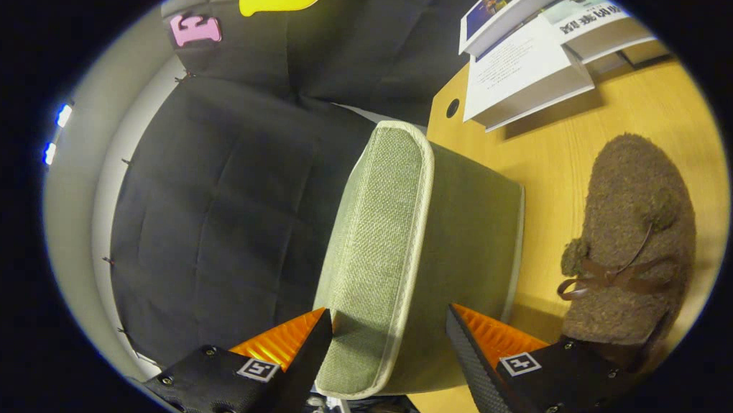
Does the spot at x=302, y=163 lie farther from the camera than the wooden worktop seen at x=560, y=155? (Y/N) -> Y.
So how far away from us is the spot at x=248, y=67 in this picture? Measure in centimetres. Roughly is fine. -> 79cm.
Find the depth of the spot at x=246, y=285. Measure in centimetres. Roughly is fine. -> 84cm.
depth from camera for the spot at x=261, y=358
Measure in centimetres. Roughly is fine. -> 7cm.
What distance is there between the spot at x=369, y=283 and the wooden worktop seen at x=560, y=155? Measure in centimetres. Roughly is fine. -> 24cm.
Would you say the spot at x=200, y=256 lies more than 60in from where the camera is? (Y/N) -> N.
